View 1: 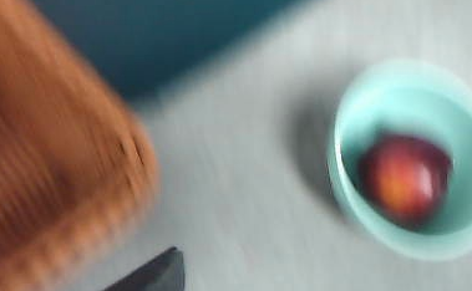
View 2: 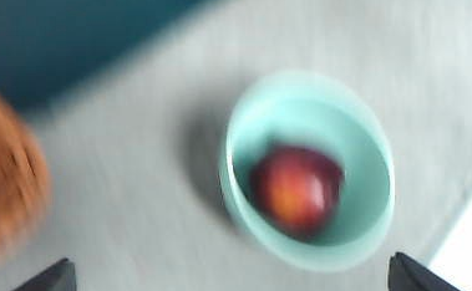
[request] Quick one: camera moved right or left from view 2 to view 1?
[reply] Left
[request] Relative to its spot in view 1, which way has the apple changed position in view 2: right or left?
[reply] Left
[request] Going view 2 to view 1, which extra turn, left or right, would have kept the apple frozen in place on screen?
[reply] Right
